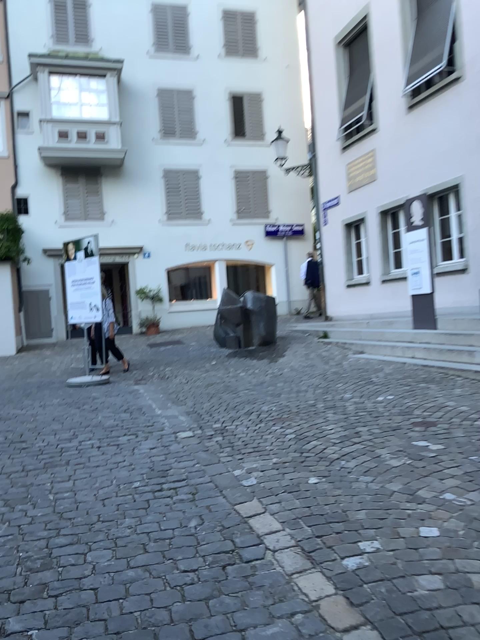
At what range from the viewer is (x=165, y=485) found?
11.4 ft

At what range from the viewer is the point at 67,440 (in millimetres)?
4645

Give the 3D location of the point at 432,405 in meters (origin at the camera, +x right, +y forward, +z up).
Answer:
(1.75, 4.80, -0.83)

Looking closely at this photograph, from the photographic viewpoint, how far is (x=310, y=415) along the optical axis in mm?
4910

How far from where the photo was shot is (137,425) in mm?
4984

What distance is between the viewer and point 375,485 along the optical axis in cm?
321

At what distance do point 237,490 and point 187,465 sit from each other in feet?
2.08

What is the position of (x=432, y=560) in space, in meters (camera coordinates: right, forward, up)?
(0.86, 2.36, -1.10)

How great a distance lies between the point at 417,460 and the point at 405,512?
78 cm

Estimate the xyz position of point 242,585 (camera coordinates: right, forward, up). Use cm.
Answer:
(2, 229, -117)

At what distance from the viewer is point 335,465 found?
360cm

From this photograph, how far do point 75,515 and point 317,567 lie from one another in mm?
1478

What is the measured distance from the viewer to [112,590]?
7.52 ft

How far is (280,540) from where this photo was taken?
2.65 metres

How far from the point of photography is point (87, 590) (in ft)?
7.54
